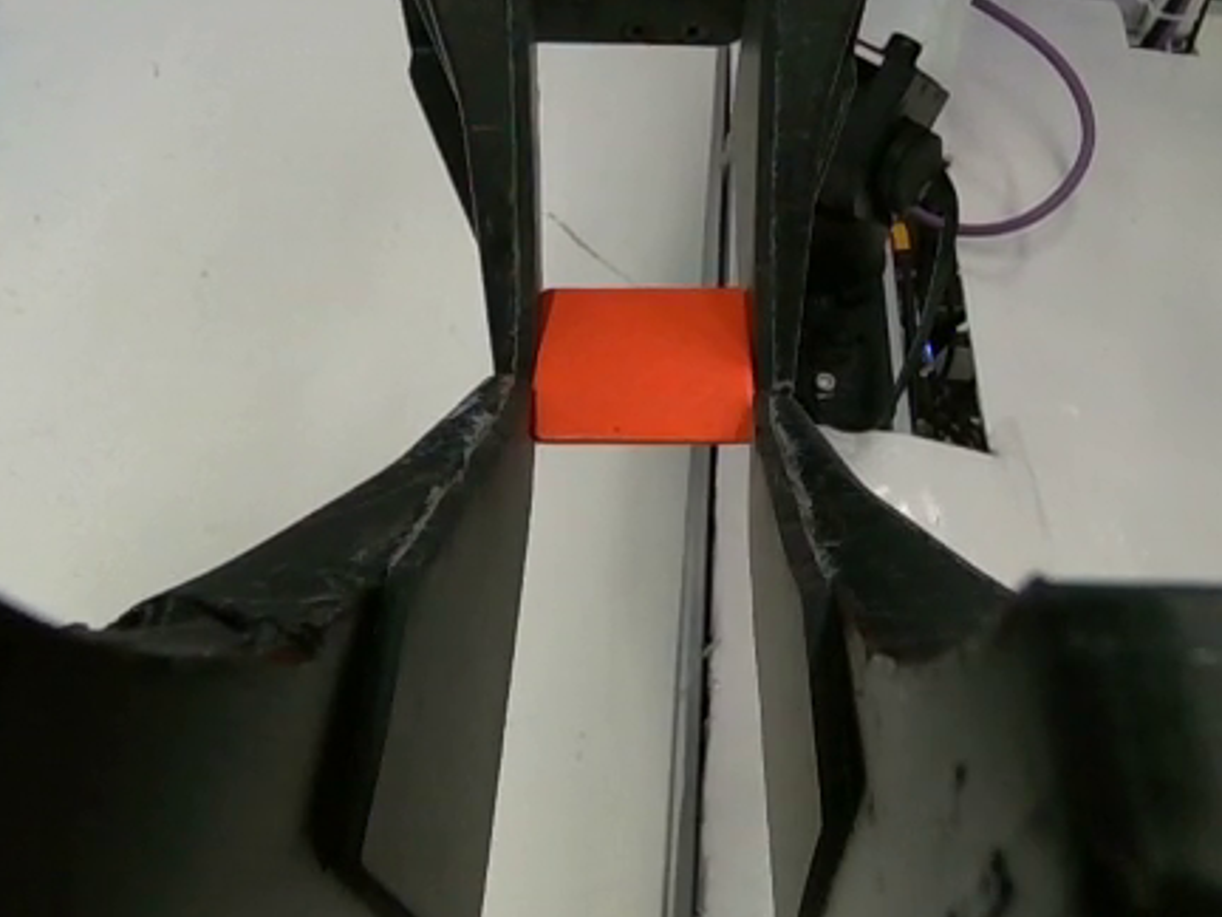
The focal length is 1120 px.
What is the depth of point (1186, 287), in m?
0.60
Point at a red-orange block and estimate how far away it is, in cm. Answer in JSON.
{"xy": [643, 366], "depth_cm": 15.3}
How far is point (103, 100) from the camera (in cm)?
63.0
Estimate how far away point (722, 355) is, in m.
0.15
